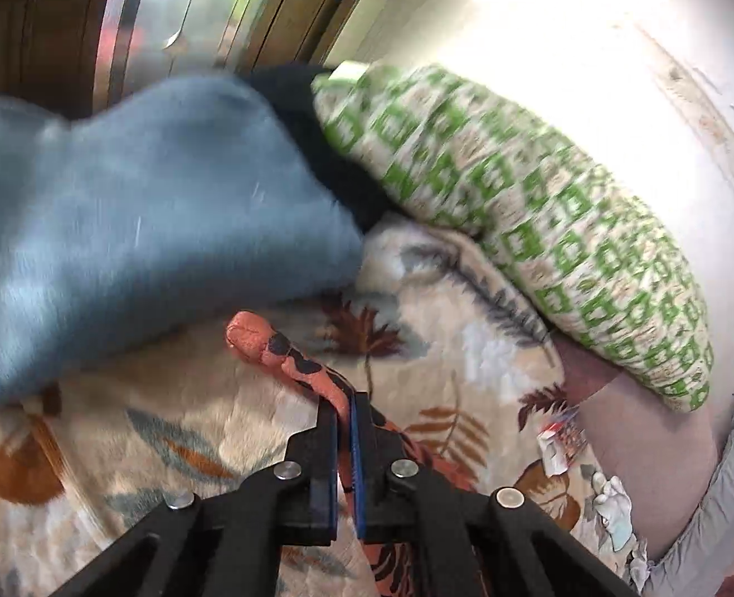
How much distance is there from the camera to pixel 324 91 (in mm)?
311

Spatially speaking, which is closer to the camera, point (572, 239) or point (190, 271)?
point (190, 271)

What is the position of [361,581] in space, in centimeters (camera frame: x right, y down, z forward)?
(0.1, 19.5, 17.7)

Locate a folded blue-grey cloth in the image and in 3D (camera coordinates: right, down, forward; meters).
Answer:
(132,231), at (-0.141, -0.043, 0.170)

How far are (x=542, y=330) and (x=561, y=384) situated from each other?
3.44 inches

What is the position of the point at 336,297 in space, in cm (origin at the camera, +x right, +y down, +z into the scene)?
(-2.6, -0.1, 29.9)

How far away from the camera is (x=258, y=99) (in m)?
0.29

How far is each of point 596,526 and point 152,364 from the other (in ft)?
1.91

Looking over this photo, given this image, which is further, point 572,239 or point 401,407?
point 572,239

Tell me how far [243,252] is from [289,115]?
19.1 centimetres

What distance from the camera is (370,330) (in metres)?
0.30

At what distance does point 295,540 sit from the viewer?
59mm

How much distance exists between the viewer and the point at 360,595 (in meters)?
0.17

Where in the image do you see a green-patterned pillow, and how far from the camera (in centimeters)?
(533, 222), 32.4 centimeters

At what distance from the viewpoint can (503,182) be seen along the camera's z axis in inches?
12.50

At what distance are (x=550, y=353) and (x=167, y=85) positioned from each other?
1.725 ft

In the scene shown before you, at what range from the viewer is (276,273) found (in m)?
0.24

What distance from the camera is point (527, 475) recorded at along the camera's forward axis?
1.025ft
